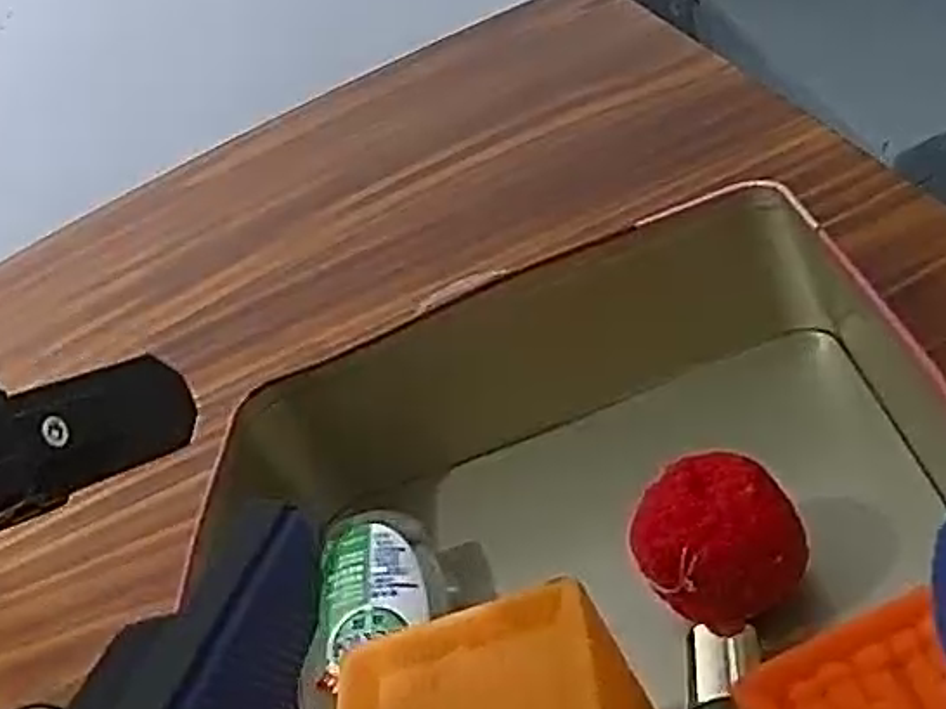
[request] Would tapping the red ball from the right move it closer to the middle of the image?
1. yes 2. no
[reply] 1
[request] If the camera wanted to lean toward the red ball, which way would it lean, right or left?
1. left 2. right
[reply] 2
